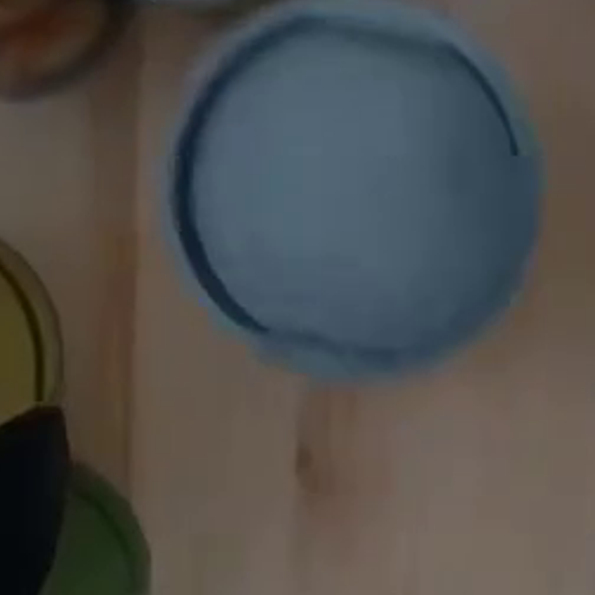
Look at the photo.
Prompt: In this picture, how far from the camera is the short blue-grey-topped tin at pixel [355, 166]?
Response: 130 mm.

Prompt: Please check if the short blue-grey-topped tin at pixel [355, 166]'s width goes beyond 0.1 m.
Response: No.

